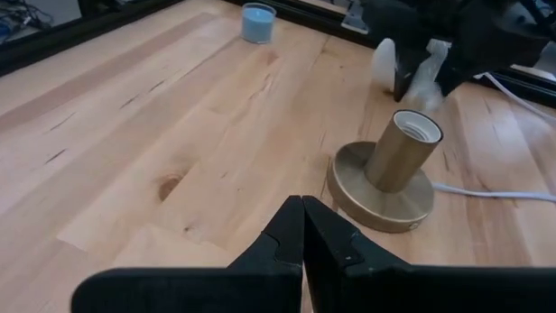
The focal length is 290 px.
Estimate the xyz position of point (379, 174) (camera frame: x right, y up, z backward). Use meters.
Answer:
(0.086, -0.015, -0.248)

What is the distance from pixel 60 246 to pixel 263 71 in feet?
0.990

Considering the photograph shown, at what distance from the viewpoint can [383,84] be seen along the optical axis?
439 millimetres

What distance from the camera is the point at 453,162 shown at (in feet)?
1.096

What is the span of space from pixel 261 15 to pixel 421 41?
24.7 centimetres

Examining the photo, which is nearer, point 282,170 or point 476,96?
point 282,170

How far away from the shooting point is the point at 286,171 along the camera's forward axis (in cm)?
27.5

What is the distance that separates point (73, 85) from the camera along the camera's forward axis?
0.309 m

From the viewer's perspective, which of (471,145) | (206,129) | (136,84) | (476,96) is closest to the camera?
(206,129)

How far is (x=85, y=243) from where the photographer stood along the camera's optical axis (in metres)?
0.193

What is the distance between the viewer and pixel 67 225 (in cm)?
20.0

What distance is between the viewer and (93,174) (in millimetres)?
233

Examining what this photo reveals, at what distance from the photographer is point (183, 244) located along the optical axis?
0.673ft

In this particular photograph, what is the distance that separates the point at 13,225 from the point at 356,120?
0.332 metres

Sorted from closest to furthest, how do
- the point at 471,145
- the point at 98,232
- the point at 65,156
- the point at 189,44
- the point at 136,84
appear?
the point at 98,232 → the point at 65,156 → the point at 136,84 → the point at 471,145 → the point at 189,44

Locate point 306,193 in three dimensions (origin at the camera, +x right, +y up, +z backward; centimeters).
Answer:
(2.5, -3.3, -26.1)

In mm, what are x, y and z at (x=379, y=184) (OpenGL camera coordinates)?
(88, -24, -253)

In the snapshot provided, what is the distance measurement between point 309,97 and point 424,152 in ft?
0.599

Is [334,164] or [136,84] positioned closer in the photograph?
[334,164]

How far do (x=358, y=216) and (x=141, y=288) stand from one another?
0.229m

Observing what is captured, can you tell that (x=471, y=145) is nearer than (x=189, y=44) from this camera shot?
Yes

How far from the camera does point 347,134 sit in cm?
33.3

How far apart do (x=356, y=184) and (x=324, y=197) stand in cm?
3.0
